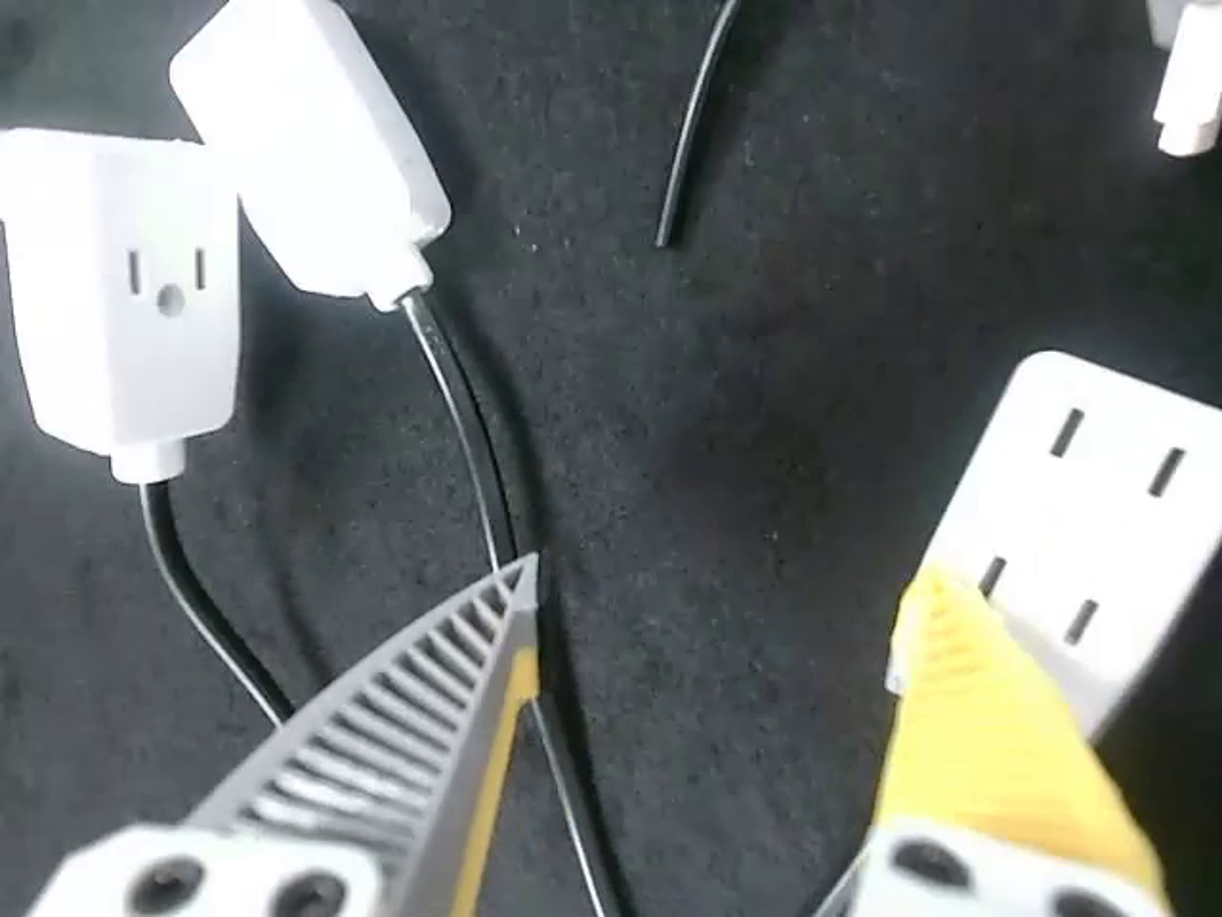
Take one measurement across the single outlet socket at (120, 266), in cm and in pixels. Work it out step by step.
True size ≈ 5.6 cm
Opposite edges: (120, 138), (120, 453)
Size in pixels = 453 - 138 = 315 px
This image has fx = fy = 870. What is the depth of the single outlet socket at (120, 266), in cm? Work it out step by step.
Distance = focal length × true size / size in pixels = 870 × 5.6 / 315 = 15.5 cm
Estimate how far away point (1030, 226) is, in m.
0.130
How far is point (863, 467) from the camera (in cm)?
14.1
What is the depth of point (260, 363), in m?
0.172
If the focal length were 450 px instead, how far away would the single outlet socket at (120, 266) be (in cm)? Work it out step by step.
Distance = focal length × true size / size in pixels = 450 × 5.6 / 315 = 8.0 cm
